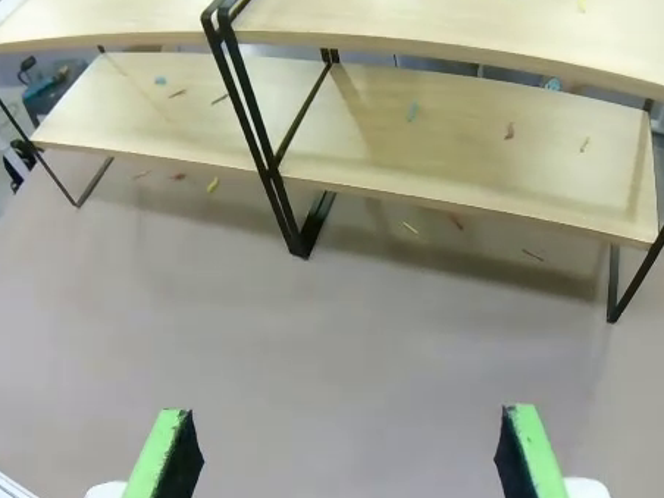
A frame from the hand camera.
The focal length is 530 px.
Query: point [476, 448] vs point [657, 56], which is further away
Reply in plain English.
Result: Between point [657, 56] and point [476, 448], the one that lies farther from the camera is point [476, 448].
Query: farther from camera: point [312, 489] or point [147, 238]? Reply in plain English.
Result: Ranking point [312, 489] and point [147, 238] by depth, the farther comes out as point [147, 238].
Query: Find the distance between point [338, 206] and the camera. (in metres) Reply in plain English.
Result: Point [338, 206] appears at a camera distance of 0.725 m.
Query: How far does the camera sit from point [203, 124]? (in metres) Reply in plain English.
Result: From where the picture was taken, point [203, 124] is about 0.628 m away.
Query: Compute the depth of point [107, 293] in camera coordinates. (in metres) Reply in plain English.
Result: In camera coordinates, point [107, 293] has a depth of 0.708 m.
